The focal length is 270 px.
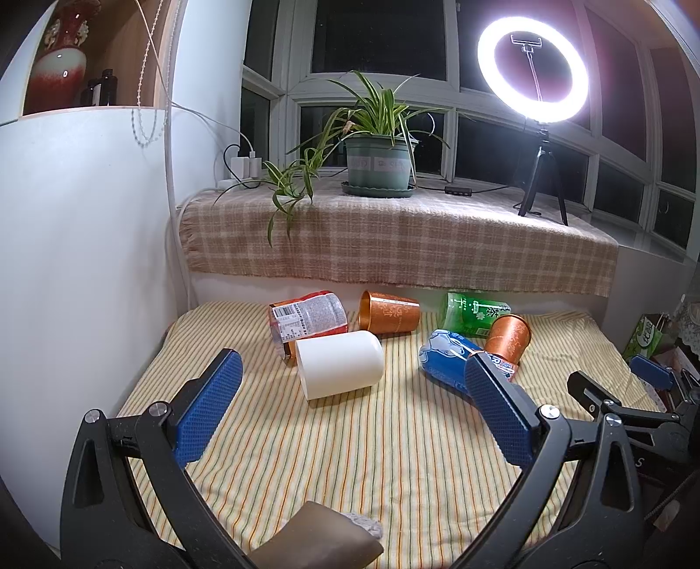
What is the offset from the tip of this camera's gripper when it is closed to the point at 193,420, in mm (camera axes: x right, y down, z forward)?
(-49, 10, -66)

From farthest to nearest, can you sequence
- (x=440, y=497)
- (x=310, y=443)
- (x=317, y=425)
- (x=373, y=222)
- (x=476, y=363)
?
(x=373, y=222) → (x=317, y=425) → (x=310, y=443) → (x=440, y=497) → (x=476, y=363)

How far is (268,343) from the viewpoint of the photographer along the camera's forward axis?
39.3 centimetres

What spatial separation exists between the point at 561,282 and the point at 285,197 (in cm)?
54.3

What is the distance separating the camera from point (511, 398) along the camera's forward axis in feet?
0.230

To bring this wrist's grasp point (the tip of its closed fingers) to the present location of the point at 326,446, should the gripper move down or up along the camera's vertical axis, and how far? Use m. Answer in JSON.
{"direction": "down", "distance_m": 0.142}

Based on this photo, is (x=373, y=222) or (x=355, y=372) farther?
(x=373, y=222)

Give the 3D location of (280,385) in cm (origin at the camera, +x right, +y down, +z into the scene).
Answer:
(-9.0, 13.8, 31.9)

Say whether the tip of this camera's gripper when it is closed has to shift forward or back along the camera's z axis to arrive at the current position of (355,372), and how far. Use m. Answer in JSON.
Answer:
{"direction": "forward", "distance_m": 0.159}

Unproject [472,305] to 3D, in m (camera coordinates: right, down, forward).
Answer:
(0.196, 0.044, 0.400)

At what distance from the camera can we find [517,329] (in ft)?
1.083

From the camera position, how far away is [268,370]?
342 millimetres

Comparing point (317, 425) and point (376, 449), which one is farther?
point (317, 425)

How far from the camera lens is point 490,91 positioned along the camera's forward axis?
2.922 ft

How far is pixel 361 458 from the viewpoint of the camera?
0.231m

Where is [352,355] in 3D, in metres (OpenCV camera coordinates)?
(0.003, 0.086, 0.293)

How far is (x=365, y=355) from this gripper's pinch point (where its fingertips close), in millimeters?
175

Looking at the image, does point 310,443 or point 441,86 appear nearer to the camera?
point 310,443

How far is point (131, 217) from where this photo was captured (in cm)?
32.7

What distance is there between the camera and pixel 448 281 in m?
0.442

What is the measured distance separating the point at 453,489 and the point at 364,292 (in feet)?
1.026

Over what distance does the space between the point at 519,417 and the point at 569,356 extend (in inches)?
17.44

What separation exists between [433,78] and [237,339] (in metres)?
1.234

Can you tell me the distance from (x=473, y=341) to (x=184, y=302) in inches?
21.83

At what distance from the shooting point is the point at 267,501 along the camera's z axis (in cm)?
17.5

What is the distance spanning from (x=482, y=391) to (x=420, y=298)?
1.263 feet

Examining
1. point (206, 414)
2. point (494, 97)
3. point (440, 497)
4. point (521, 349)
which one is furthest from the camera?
point (494, 97)
